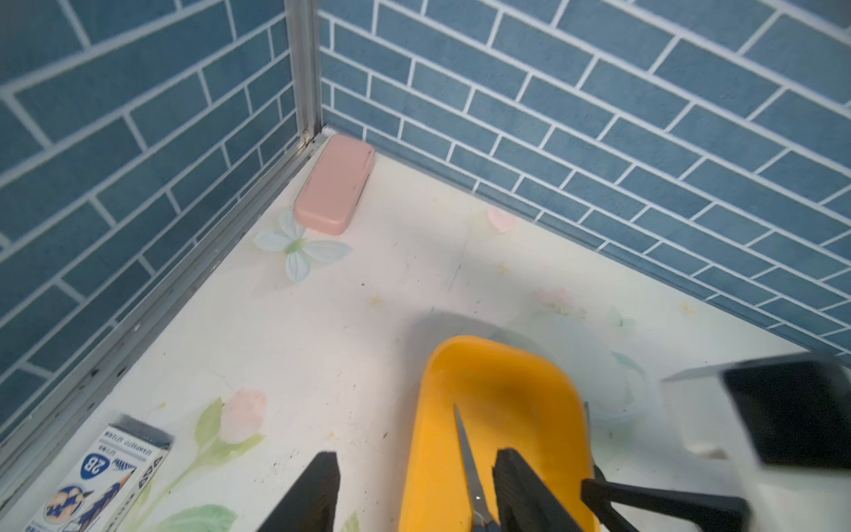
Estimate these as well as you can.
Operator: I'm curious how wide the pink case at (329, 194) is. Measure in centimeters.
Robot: roughly 7.3 centimeters
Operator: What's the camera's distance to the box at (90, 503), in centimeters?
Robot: Its depth is about 22.1 centimeters.
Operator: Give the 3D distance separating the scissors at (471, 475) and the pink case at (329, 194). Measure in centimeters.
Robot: Approximately 35.1 centimeters.
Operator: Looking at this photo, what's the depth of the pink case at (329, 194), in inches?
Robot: 15.8 inches.
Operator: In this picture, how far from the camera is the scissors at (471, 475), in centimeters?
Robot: About 28.9 centimeters.
